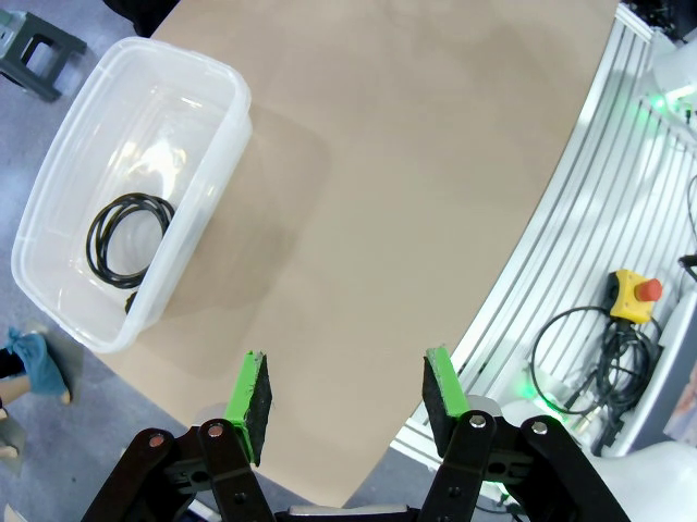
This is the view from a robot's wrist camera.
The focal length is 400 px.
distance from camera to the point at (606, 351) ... 0.575 m
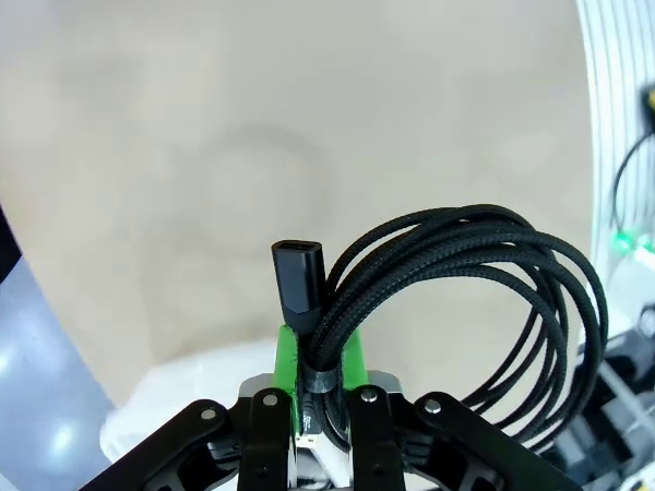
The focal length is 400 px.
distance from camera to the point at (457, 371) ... 0.431 m
